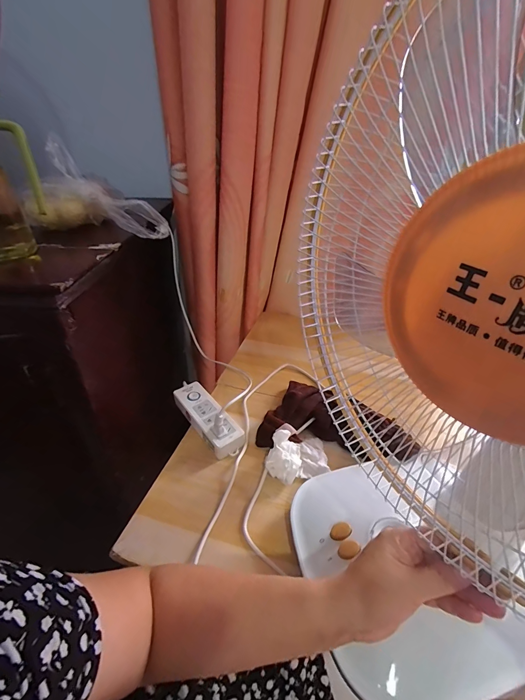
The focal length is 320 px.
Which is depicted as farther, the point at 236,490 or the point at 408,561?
the point at 236,490

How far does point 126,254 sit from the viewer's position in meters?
0.534

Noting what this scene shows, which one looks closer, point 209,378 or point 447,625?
point 447,625

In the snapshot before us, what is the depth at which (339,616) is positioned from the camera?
0.859 feet

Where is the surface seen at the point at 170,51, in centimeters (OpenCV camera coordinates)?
(-15.6, -50.6, 53.6)

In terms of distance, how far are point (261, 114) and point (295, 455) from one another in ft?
2.086

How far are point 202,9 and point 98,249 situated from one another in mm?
415

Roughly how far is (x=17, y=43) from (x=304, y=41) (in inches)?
18.91

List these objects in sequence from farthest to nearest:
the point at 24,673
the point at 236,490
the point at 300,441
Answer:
1. the point at 300,441
2. the point at 236,490
3. the point at 24,673

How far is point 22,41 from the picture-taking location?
501 millimetres

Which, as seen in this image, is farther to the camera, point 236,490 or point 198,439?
point 198,439

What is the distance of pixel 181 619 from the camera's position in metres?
0.284

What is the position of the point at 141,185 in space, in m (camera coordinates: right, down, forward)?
(-0.401, -0.547, 1.048)

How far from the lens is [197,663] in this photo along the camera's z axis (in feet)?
0.917

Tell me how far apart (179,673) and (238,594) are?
83mm

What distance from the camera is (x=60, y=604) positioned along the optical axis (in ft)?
0.694

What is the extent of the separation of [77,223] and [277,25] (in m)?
0.493

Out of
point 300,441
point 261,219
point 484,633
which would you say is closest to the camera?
point 484,633

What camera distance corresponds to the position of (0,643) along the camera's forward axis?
6.53 inches

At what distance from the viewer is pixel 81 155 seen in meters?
0.803

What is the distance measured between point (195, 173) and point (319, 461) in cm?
57.1

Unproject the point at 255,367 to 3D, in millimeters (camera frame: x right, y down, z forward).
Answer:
(-17, 43, 764)

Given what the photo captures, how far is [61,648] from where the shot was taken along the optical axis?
19.7 cm
